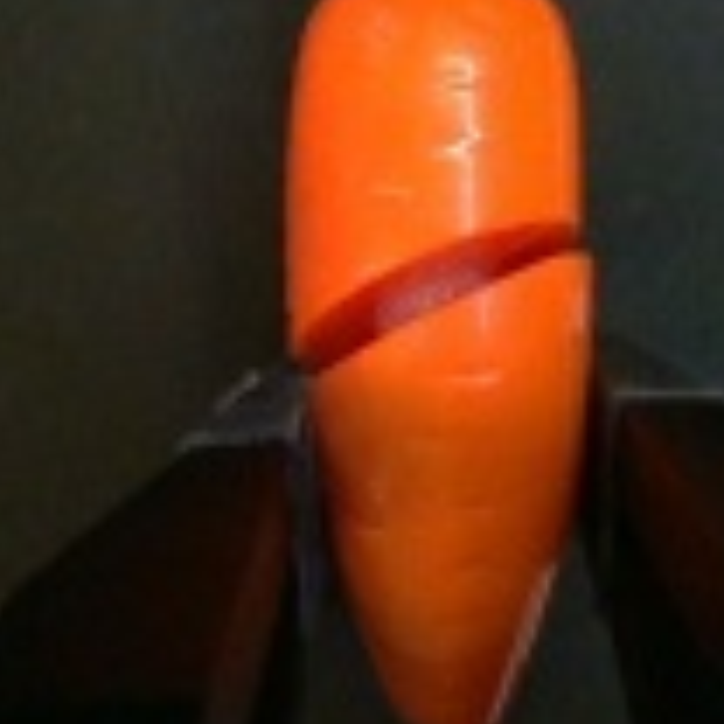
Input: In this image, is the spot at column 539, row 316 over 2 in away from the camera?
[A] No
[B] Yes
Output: [B]
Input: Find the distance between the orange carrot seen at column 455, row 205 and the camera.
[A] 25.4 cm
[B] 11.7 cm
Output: [B]
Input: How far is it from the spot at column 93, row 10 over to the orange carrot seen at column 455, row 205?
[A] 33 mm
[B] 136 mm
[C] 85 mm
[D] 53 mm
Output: [C]
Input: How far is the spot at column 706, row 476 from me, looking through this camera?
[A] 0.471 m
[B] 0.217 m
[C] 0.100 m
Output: [C]
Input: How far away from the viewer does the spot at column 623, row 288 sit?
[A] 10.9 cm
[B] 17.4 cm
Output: [B]
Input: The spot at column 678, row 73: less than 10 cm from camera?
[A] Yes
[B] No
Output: [B]
